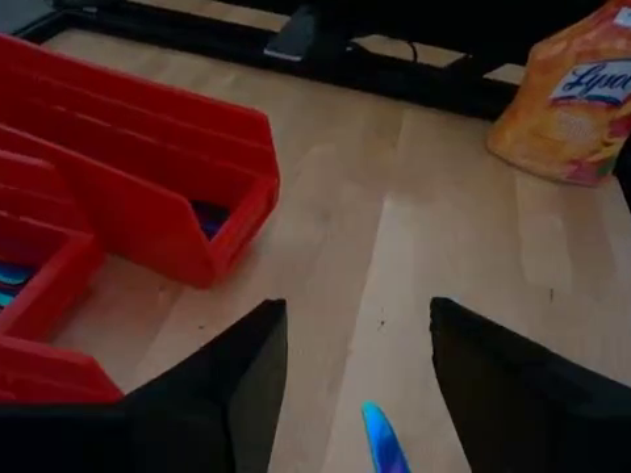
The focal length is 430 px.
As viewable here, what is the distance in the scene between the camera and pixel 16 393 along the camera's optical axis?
0.662 feet

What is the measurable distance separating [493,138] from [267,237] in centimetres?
29.7

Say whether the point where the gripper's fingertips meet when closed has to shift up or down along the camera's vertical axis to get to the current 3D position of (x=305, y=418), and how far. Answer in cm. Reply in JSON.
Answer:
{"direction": "down", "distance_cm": 9.5}

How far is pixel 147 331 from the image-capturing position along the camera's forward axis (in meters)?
0.297

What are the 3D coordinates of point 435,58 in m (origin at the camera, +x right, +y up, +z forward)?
(0.173, 0.256, 0.611)

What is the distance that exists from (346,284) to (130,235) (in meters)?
0.167

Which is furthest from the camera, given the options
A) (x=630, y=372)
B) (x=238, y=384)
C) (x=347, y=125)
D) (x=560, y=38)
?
(x=347, y=125)

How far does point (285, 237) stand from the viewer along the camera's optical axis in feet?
1.218

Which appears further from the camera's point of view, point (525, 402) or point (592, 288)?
point (592, 288)

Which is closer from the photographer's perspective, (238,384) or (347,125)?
(238,384)

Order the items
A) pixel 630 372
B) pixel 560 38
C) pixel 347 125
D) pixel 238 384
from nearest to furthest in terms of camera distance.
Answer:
pixel 238 384, pixel 630 372, pixel 560 38, pixel 347 125

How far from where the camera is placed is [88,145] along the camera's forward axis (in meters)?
0.390

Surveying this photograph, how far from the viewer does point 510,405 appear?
69 mm

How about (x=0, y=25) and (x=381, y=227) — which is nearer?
(x=381, y=227)

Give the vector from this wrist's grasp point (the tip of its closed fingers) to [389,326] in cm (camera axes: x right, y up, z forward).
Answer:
(4.5, -4.8, 21.1)

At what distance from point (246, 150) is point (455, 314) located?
0.914 ft

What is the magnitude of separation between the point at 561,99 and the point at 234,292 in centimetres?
36.1

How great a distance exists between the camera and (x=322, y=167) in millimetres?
444

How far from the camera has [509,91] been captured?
564mm

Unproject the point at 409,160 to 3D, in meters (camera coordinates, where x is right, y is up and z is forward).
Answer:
(0.103, 0.083, 0.467)

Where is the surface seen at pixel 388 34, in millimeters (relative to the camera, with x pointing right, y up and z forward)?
(112, 310, 654)

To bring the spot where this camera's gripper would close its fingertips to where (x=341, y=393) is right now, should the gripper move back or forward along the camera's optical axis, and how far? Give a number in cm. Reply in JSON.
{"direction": "forward", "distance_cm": 17.2}

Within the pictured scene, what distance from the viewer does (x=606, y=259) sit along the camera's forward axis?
0.395m

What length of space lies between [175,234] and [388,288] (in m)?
0.170

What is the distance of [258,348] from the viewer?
0.075 meters

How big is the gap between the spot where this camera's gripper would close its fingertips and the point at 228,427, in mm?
55

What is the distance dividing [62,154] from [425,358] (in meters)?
0.277
